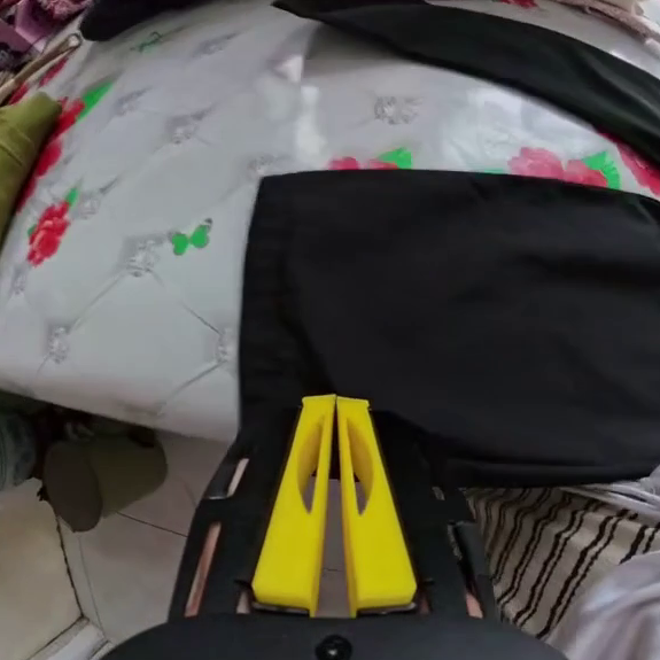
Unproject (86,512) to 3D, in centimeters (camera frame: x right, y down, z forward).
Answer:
(-86.4, 57.6, 80.7)

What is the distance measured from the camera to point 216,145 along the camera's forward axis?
30.3 cm

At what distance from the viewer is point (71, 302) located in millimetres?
291

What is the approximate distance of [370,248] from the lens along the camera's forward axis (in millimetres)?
254

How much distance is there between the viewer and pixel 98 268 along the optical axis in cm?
29.3

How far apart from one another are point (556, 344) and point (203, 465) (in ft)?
4.516

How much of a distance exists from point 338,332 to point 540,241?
18.5 centimetres

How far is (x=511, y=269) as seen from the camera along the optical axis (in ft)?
0.768

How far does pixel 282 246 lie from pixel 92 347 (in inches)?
8.46

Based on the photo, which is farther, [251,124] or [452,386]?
[251,124]

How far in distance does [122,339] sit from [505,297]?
0.335 metres

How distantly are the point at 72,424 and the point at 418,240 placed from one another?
1.449 metres

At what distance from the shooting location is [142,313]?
0.895ft

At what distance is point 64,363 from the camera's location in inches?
11.15

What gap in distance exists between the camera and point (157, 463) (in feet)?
4.004

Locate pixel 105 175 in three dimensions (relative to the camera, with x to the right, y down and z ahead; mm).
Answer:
(-269, -202, 324)

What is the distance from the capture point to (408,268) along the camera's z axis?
0.803 ft

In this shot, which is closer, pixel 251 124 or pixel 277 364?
pixel 277 364

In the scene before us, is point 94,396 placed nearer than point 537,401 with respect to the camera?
No

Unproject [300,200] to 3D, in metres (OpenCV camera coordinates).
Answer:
(-0.026, -0.113, 0.274)

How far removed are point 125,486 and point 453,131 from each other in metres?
1.373
